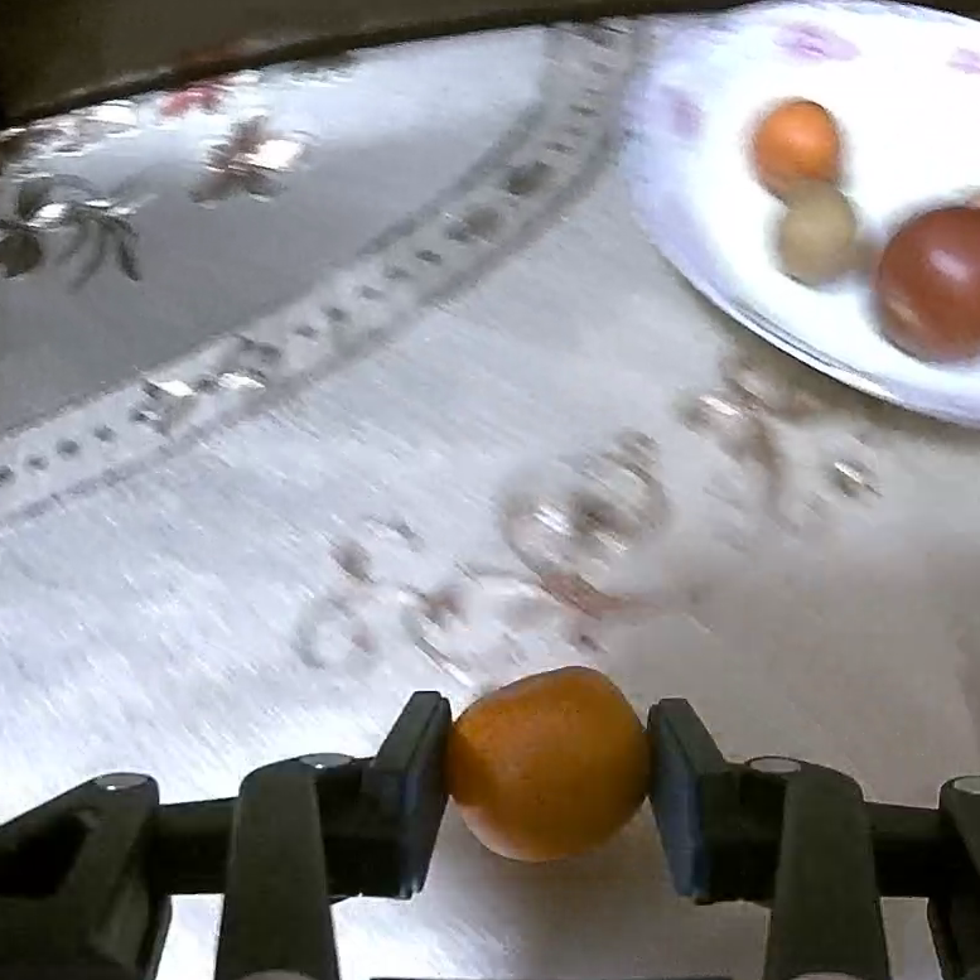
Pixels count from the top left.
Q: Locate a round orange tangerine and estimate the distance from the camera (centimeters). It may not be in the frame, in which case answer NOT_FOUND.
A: <549, 763>, 13 cm
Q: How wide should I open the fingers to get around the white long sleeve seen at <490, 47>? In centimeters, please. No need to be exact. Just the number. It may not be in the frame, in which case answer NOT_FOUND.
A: NOT_FOUND
